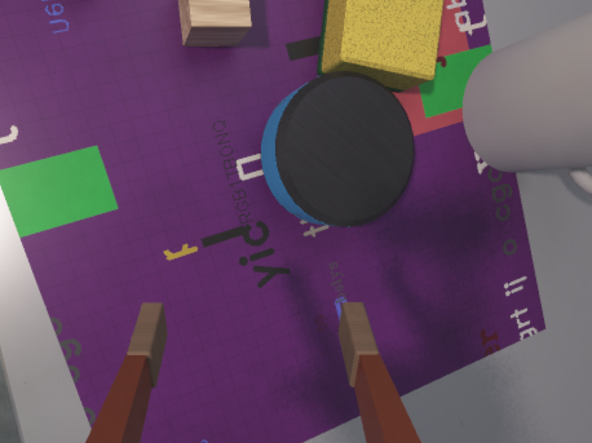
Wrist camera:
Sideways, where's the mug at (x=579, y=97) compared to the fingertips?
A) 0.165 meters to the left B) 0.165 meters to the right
B) 0.165 meters to the right

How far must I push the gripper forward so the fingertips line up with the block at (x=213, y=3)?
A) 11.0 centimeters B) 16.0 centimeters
B) 16.0 centimeters

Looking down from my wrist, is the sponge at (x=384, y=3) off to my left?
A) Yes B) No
B) No

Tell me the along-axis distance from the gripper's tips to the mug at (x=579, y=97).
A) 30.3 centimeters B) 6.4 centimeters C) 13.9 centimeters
C) 13.9 centimeters

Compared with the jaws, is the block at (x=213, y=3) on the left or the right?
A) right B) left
B) left

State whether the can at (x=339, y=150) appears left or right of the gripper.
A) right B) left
A) right

